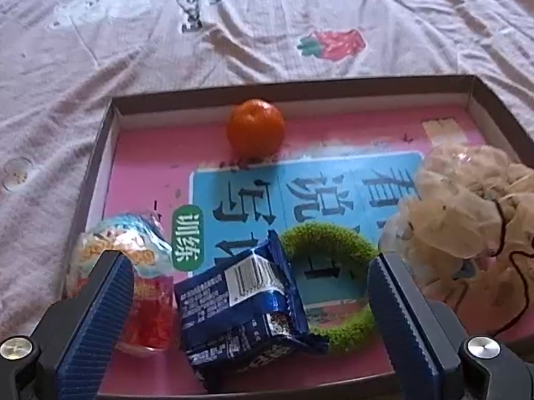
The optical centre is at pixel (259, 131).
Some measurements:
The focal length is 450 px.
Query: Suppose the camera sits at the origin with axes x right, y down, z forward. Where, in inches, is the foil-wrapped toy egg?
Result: [-1.8, 3.0, 7.7]
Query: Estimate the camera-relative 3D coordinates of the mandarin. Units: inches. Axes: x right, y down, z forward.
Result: [0.0, -0.4, 11.9]
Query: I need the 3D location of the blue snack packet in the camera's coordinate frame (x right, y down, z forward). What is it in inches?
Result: [-0.2, 2.9, 7.3]
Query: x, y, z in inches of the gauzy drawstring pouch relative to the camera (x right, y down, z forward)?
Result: [3.8, 1.4, 6.8]
